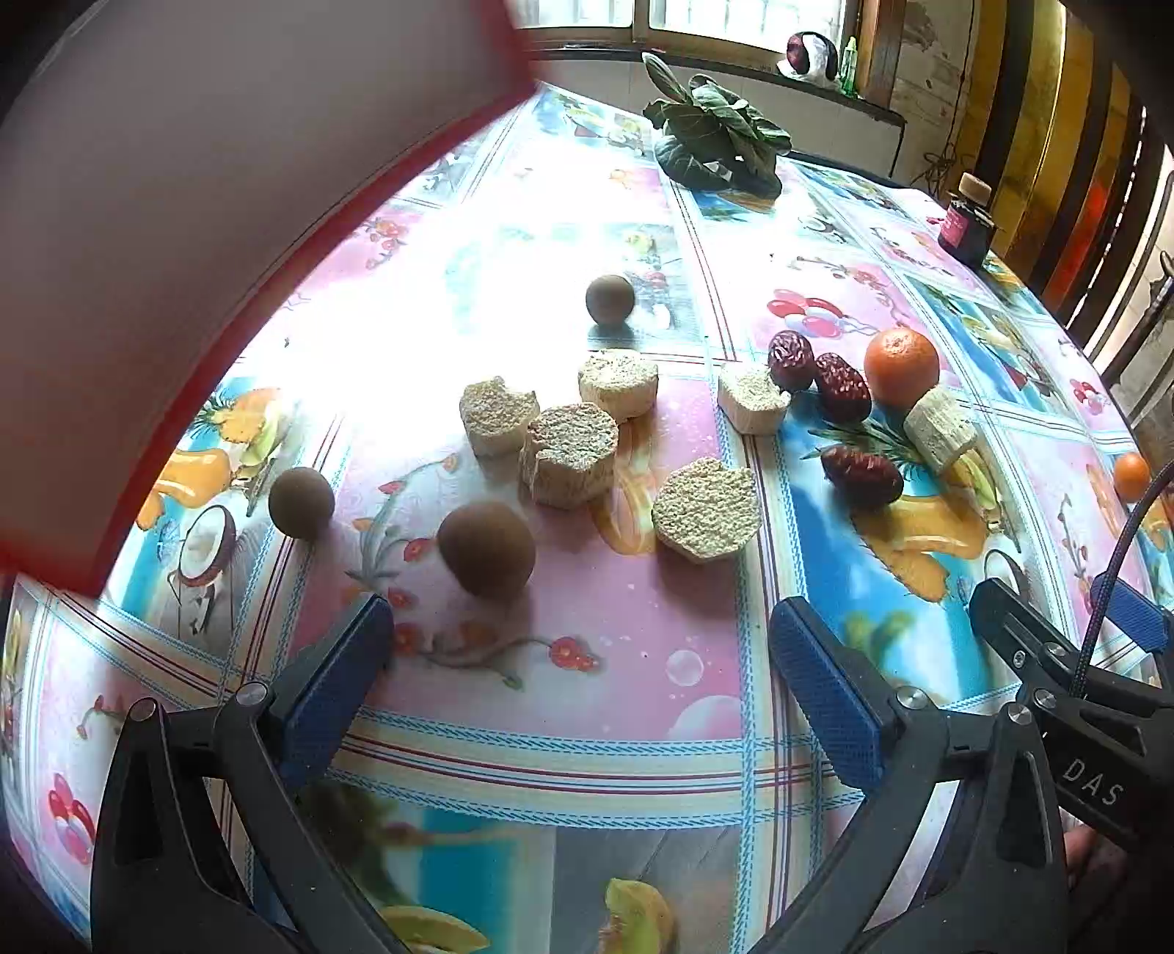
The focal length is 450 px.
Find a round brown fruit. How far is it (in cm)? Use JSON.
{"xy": [483, 541], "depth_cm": 11.0}
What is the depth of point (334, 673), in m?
0.077
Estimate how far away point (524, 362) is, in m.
0.170
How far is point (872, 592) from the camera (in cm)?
11.6
